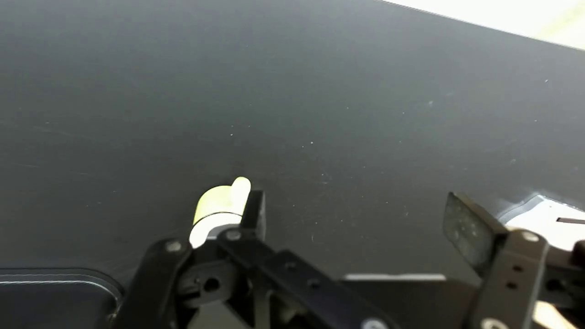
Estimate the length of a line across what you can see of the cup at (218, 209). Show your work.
Real span: about 9.1 cm
Edge pixels: (192, 224), (249, 192)
Span in pixels = sqrt((249 - 192)^2 + (224 - 192)^2) = 65 px
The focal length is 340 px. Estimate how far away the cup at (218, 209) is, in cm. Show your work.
Distance = focal length * real span / span in pixels = 340 * 9.1 / 65 = 47.6 cm
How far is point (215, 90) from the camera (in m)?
0.458
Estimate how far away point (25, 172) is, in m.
0.466
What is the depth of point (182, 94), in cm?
45.3
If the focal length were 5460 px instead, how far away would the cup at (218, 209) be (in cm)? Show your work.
Distance = focal length * real span / span in pixels = 5460 * 9.1 / 65 = 764.4 cm
